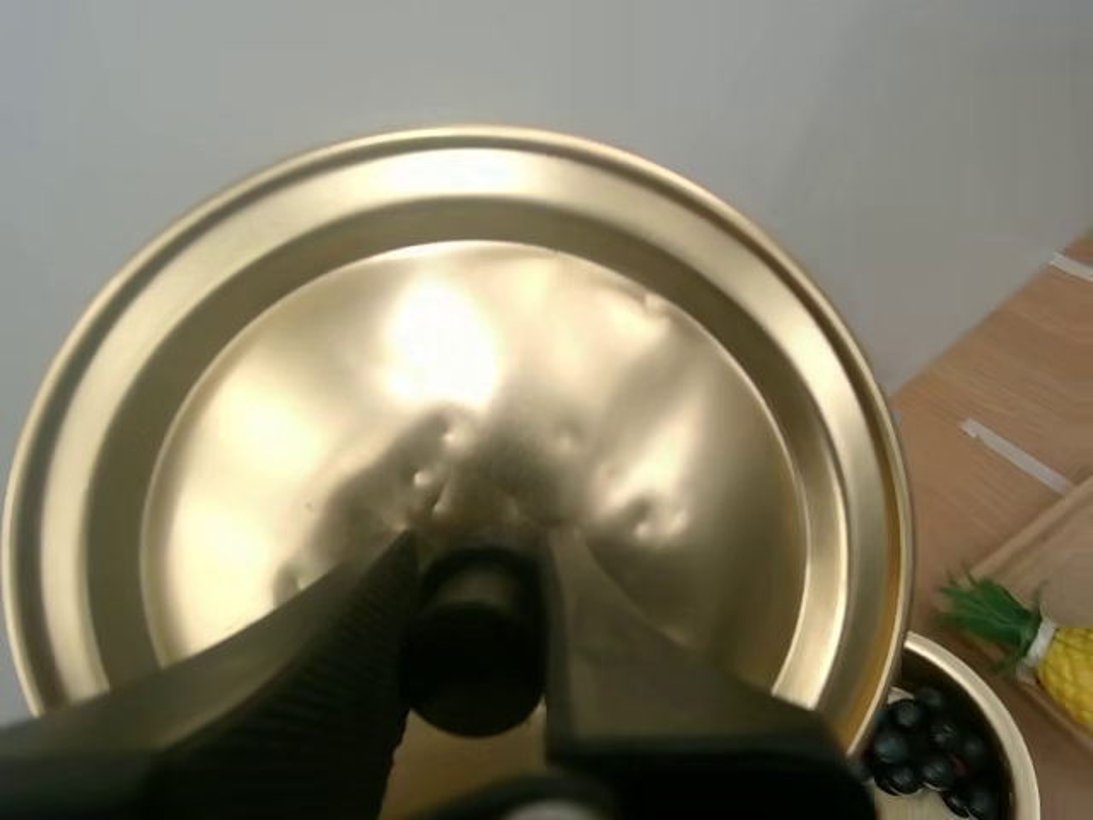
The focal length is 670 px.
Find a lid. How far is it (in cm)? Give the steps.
Location: (509, 333)
Edge pixels: (34, 406), (897, 448)
Size in pixels = sqrt((897 - 34)**2 + (448 - 406)**2) = 864 px
Real size ~ 16.8 cm
Distance = focal length * real size / size in pixels = 670 * 16.8 / 864 = 13.0 cm
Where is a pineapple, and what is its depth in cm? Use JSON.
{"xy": [984, 610], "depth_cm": 39.9}
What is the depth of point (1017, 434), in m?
0.499
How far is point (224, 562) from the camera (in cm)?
13.7
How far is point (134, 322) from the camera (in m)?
0.123
